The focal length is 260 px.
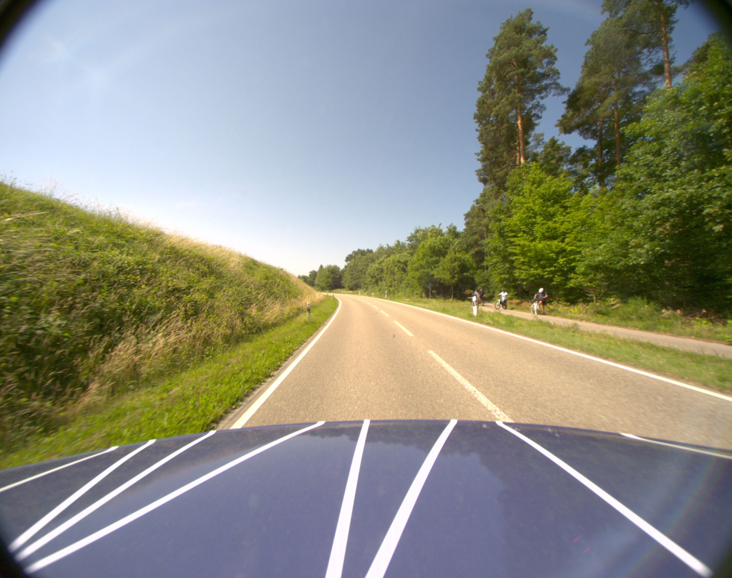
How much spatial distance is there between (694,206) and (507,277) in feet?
54.2

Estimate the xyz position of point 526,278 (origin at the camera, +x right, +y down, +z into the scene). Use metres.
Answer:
(12.40, -1.01, 20.07)

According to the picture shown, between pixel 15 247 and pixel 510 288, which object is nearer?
pixel 15 247

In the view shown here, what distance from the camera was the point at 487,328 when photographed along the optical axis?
9784mm

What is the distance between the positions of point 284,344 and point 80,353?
13.3 ft

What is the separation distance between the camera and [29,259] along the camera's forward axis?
4.90m

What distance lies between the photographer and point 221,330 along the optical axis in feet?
24.9

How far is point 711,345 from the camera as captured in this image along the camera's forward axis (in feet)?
27.5

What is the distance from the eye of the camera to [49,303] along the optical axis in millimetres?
4647

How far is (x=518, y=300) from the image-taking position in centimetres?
2715

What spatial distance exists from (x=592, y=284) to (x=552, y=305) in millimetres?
5378

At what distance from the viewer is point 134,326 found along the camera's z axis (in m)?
5.72

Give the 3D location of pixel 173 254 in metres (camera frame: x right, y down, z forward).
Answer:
(-7.74, -1.48, 10.28)

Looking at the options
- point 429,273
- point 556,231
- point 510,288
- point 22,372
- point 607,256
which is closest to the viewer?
point 22,372

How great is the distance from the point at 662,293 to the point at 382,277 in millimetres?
49113

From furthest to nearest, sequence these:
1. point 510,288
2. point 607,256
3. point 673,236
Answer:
point 510,288, point 607,256, point 673,236

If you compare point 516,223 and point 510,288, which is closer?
point 516,223

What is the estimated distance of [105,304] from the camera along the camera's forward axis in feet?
17.5

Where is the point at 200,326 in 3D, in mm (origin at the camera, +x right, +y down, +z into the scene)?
(-4629, 961, 7121)

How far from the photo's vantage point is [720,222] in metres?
7.66

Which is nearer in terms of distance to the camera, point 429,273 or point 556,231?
point 556,231

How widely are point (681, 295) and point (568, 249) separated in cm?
549

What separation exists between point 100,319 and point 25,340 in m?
1.47
